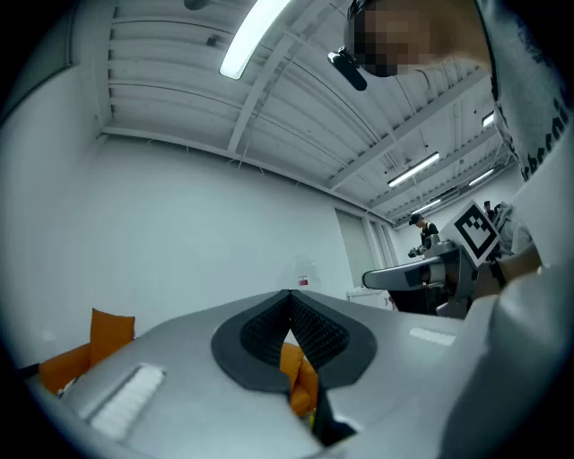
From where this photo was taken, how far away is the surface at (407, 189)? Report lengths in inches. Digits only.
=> 107.0
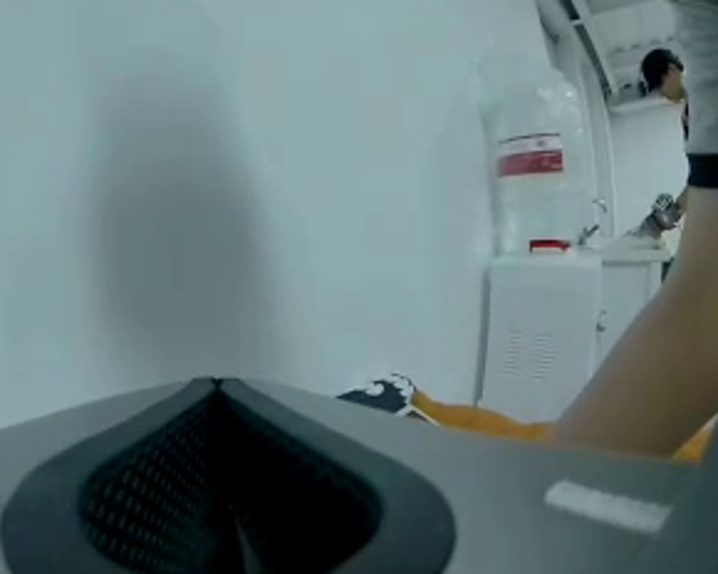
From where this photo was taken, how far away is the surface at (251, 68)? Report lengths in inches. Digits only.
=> 17.7
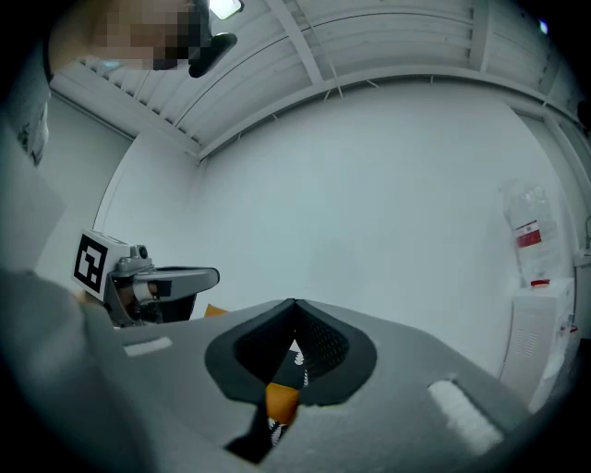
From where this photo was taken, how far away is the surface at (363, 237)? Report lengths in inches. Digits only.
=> 25.5
